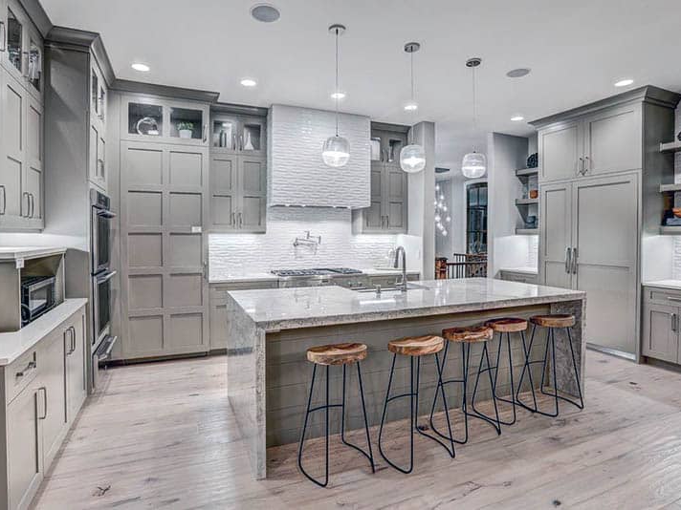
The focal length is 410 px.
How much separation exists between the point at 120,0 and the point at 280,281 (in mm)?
3003

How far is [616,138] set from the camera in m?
4.75

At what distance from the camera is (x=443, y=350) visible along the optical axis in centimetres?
319

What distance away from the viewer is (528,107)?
507cm

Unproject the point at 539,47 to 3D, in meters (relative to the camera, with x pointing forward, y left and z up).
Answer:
(3.48, -1.64, 1.71)

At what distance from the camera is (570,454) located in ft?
8.64

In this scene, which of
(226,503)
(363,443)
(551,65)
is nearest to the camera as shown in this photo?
(226,503)

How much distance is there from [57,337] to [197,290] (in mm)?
2072

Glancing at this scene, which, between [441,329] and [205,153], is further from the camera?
[205,153]

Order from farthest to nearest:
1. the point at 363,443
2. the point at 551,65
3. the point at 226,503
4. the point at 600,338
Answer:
the point at 600,338 → the point at 551,65 → the point at 363,443 → the point at 226,503

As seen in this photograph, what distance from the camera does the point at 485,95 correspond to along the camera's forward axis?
463 cm

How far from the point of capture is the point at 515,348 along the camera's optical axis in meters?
3.57

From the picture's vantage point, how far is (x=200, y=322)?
453 centimetres

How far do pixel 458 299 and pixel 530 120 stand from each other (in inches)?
148

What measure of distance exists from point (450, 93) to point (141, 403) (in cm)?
428

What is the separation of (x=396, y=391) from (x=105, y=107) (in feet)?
12.5

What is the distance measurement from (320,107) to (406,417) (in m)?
3.65

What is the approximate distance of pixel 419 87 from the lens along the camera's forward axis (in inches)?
171

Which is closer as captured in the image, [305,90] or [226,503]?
[226,503]

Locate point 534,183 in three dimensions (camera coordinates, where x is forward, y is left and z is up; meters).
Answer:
(6.41, -2.93, 1.08)

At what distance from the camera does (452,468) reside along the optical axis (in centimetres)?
245

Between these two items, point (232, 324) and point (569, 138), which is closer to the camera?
point (232, 324)

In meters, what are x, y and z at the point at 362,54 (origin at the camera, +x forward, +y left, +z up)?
(3.56, -0.19, 1.72)
